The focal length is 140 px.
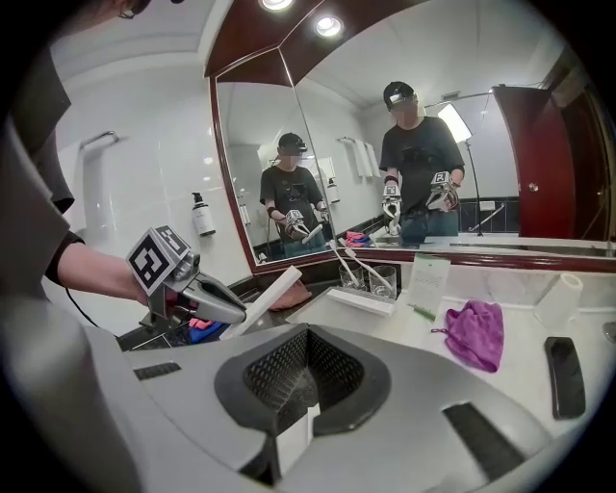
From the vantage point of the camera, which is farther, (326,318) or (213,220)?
(213,220)

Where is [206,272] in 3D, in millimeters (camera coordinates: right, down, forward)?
(-412, 92, 503)

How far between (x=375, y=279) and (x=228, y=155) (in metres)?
0.753

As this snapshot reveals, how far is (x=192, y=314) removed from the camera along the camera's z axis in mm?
166

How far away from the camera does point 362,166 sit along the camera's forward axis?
1171 millimetres

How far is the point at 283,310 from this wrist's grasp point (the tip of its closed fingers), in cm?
41.2

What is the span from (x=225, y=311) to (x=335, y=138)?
1.368 metres

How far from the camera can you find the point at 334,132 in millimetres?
1026

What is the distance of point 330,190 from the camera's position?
89.8 cm

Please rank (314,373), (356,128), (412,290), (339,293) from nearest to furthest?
1. (314,373)
2. (412,290)
3. (339,293)
4. (356,128)

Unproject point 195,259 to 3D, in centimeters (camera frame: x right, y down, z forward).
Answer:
(-18.9, 1.7, 20.5)

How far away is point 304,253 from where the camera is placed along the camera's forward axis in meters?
0.592

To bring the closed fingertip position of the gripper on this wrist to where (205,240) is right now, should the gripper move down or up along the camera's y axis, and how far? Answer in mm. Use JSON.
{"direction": "up", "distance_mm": 87}

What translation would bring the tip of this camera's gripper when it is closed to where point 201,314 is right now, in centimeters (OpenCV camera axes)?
(-15.1, 4.3, 6.6)

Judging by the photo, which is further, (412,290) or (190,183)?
(190,183)

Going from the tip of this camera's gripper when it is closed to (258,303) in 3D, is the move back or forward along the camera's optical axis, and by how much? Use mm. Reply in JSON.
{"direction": "forward", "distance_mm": 122}

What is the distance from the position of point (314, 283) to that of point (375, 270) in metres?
0.277

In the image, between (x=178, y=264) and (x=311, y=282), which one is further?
(x=311, y=282)

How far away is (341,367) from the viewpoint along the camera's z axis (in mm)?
71

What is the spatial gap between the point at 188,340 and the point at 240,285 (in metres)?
0.298

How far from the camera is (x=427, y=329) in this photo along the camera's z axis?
0.798 feet

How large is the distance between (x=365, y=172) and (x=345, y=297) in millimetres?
1237

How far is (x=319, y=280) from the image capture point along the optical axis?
600 millimetres

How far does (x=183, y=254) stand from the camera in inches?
6.94

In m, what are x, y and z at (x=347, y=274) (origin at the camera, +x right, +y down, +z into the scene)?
(0.130, 0.088, 0.479)

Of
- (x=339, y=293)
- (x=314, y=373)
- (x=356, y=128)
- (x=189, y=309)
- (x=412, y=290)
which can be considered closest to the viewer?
(x=314, y=373)

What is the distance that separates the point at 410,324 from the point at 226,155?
2.842 ft
